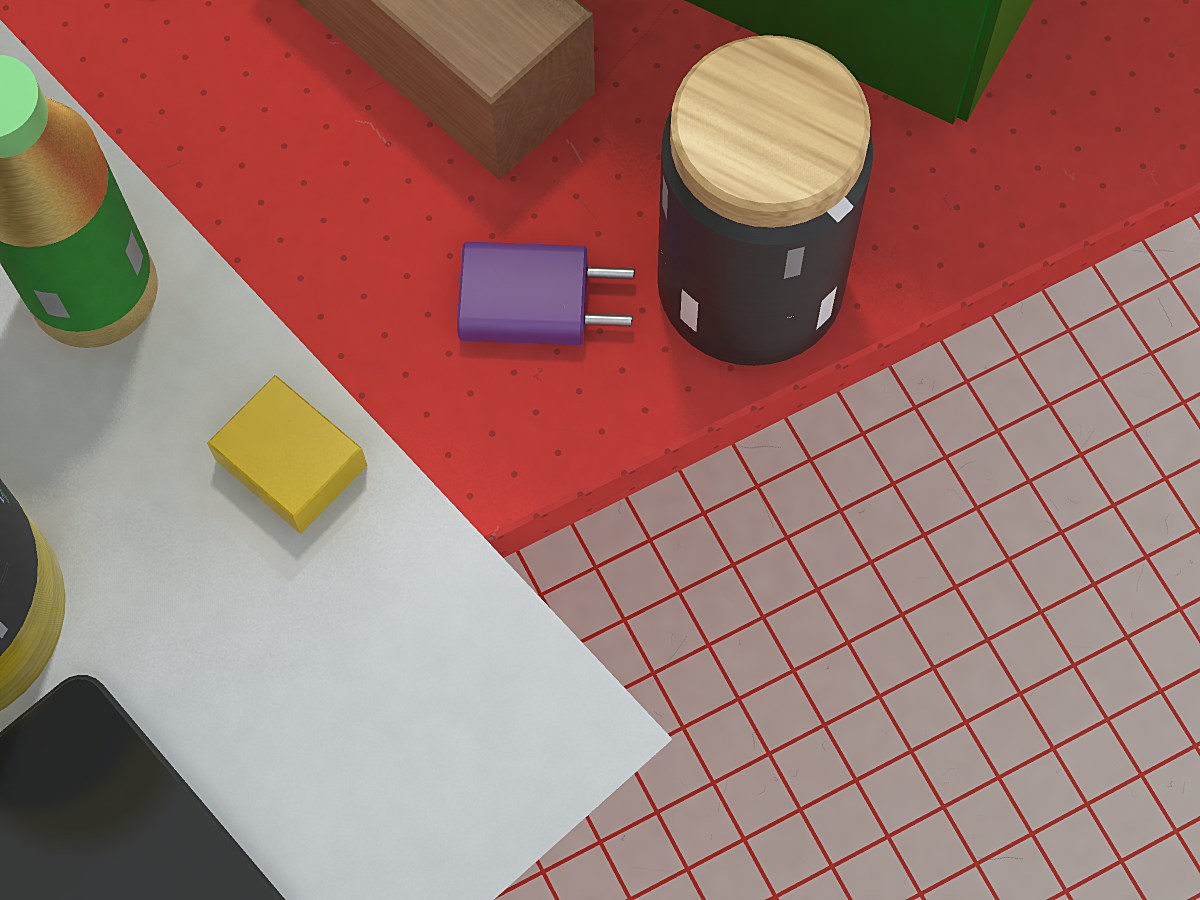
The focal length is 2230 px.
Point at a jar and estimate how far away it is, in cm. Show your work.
Pixel: (761, 198)
Edges: (660, 196), (863, 204)
Size in the image = sqrt((863 - 660)**2 + (204 - 196)**2) = 203 px
Real size ~ 6.7 cm
Distance from the camera = focal length * real size / size in the image = 2230 * 6.7 / 203 = 73.6 cm
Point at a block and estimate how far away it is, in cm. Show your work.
Pixel: (287, 454)
Edges: (238, 411), (336, 496)
Size in the image = sqrt((336 - 238)**2 + (496 - 411)**2) = 130 px
Real size ~ 4.6 cm
Distance from the camera = focal length * real size / size in the image = 2230 * 4.6 / 130 = 78.9 cm
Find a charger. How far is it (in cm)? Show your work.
Pixel: (529, 293)
Edges: (544, 343), (547, 244)
Size in the image = sqrt((547 - 544)**2 + (343 - 244)**2) = 99 px
Real size ~ 3.8 cm
Distance from the camera = focal length * real size / size in the image = 2230 * 3.8 / 99 = 85.6 cm
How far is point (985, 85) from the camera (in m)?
0.85
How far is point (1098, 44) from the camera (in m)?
0.87
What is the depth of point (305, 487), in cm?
78.5
